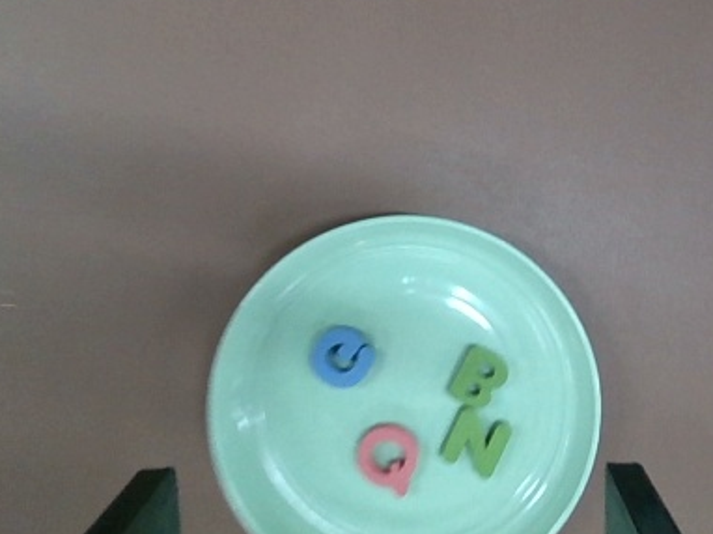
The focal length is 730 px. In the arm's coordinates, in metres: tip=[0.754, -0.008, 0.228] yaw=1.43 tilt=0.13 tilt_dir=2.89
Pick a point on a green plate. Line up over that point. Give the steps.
Green plate: pixel (454, 309)
Going straight down, the gripper lands at: (410, 331)
Offset right in the picture ≈ 0.025 m
Offset up in the picture ≈ 0.012 m
Picture right, in the arm's axes = (cos(yaw), sin(yaw)) = (cos(1.43), sin(1.43)) = (0.140, 0.990)
Picture up, in the arm's axes = (-sin(yaw), cos(yaw)) = (-0.990, 0.140)
Move = offset right × picture right + offset up × picture up = 0.025 × (0.140, 0.990) + 0.012 × (-0.990, 0.140) = (-0.008, 0.026) m
New position = tip + move = (0.754, -0.008) + (-0.008, 0.026) = (0.746, 0.018) m
Distance to move = √((-0.008)² + 0.026²) = 0.027 m
Lined up before the move (within 0.02 m)? 0.027 ≥ 0.02, so no
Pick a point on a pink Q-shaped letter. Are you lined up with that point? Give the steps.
Pink Q-shaped letter: pixel (394, 477)
Going straight down, the gripper lands at: (410, 331)
Offset right in the picture ≈ -0.009 m
Offset up in the picture ≈ -0.077 m
Picture right, in the arm's axes = (cos(yaw), sin(yaw)) = (cos(1.43), sin(1.43)) = (0.140, 0.990)
Picture up, in the arm's axes = (-sin(yaw), cos(yaw)) = (-0.990, 0.140)
Move = offset right × picture right + offset up × picture up = -0.009 × (0.140, 0.990) + (-0.077) × (-0.990, 0.140) = (0.075, -0.020) m
New position = tip + move = (0.754, -0.008) + (0.075, -0.020) = (0.829, -0.028) m
Distance to move = √(0.075² + (-0.020)²) = 0.078 m
Lined up (within 0.02 m)? 0.078 ≥ 0.02, so no
